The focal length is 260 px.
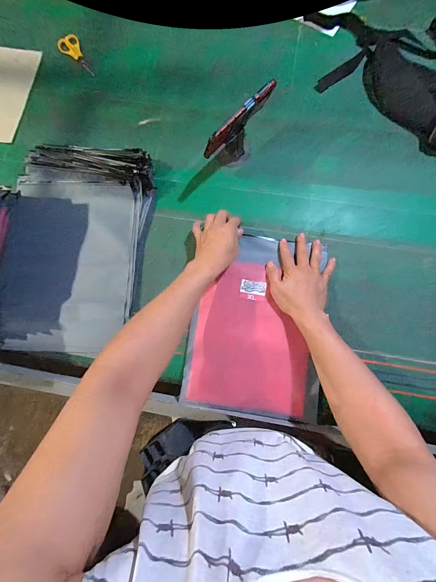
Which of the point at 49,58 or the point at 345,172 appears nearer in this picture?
the point at 345,172

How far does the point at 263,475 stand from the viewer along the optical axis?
0.32 metres

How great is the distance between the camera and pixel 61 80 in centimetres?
63.0

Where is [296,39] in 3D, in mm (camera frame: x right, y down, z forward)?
(186, -595, 628)

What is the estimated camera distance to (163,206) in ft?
1.85

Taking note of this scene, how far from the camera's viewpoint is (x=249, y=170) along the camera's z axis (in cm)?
58.3

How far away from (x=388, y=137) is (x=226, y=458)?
0.70 metres

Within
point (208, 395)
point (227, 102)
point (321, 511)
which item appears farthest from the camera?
point (227, 102)

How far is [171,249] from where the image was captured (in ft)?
1.84

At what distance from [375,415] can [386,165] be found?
1.680 feet

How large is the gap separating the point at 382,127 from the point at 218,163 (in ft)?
1.21

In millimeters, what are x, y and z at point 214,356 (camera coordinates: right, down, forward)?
(-6, 125, 509)

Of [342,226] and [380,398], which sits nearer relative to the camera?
[380,398]

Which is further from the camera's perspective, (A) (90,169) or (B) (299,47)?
(B) (299,47)

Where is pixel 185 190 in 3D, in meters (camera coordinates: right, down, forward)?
(-0.070, -0.218, 0.578)

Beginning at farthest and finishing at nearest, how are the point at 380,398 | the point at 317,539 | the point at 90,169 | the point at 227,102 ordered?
the point at 227,102, the point at 90,169, the point at 380,398, the point at 317,539

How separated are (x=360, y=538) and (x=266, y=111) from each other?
28.46 inches

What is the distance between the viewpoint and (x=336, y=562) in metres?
0.21

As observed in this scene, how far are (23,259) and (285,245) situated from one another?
1.880 feet

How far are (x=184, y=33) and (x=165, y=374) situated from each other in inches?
31.33

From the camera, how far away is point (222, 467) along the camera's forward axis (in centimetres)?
32.1

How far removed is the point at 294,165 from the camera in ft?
1.91

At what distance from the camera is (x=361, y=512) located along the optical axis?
0.25m
